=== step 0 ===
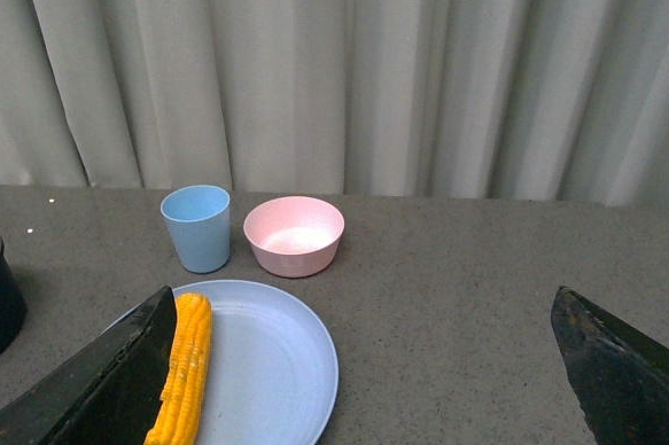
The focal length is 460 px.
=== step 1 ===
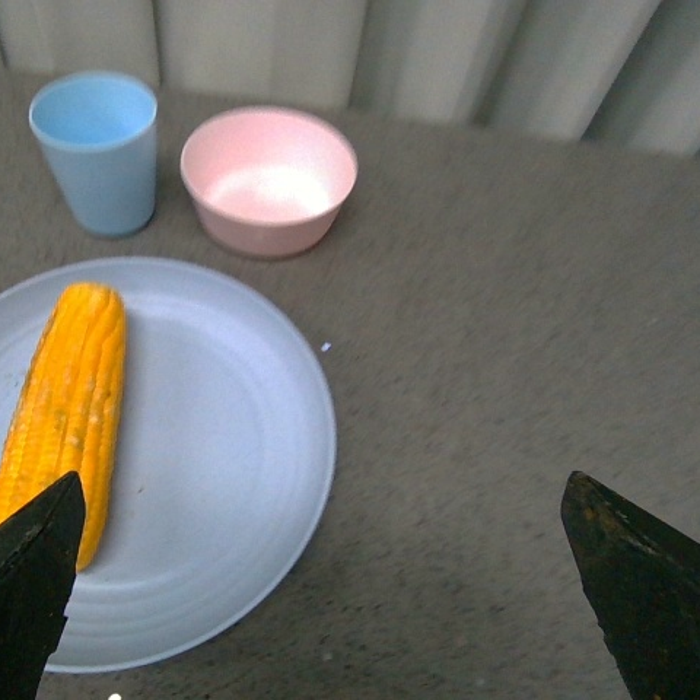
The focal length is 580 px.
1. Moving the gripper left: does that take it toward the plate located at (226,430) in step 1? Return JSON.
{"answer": true}
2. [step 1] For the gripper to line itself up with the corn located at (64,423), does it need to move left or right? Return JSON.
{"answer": "left"}
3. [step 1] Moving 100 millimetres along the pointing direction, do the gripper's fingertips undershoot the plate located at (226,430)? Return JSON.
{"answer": true}
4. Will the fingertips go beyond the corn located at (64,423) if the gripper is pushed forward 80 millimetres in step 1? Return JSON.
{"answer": false}
